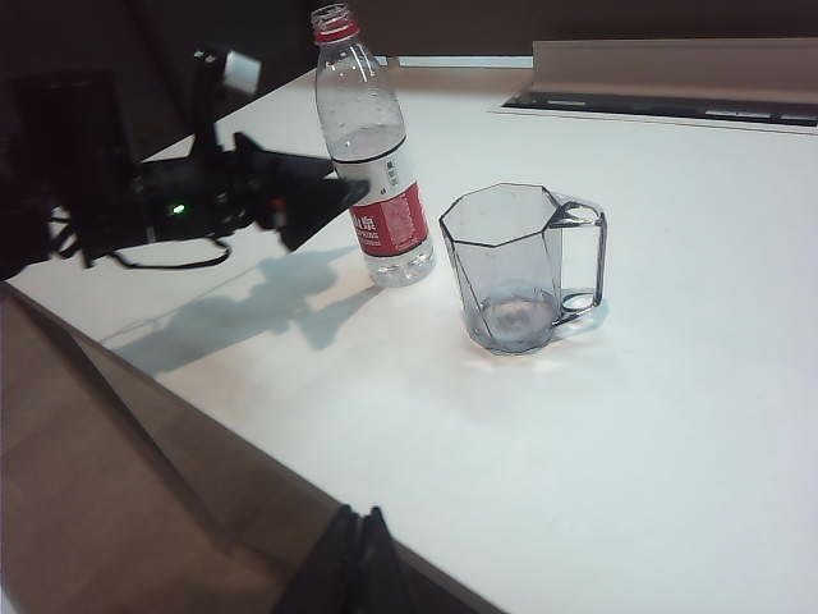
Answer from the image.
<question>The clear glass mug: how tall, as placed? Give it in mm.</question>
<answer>It's 103 millimetres tall.</answer>
